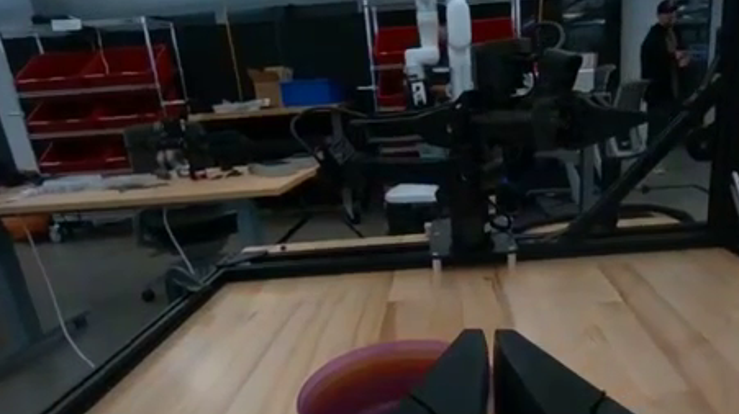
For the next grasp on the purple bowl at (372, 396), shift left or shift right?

Left, as far as I can tell.

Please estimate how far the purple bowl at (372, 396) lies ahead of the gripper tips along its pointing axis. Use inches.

8.7 in from the fingertips.

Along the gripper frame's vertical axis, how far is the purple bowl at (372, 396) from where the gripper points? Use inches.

You'd move 6.2 in down.

